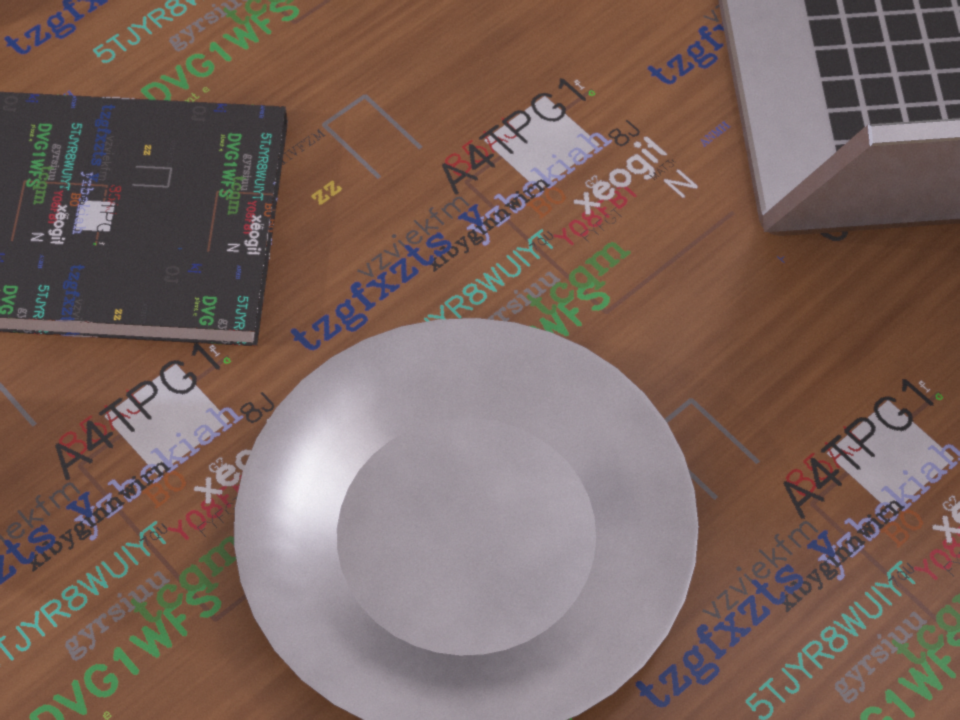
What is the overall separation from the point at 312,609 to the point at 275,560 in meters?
0.027

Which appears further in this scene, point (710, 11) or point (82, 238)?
point (710, 11)

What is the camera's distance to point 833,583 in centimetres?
83.7

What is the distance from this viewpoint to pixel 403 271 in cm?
91.4

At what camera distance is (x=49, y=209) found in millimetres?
914

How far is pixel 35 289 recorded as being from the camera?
35.14 inches

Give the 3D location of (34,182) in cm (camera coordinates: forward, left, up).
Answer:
(92.2, 21.0, 8.4)

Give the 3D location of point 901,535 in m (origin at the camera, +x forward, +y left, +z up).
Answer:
(0.848, -0.183, -0.076)

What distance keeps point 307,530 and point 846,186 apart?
269mm

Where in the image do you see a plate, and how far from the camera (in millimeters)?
(466, 525), 846 millimeters

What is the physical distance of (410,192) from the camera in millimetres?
936

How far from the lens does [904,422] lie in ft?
2.872

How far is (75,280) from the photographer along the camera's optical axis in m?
0.895

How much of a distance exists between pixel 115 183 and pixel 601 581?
0.299 m

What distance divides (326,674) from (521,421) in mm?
148

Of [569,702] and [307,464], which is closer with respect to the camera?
[569,702]

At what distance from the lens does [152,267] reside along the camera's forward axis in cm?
89.9
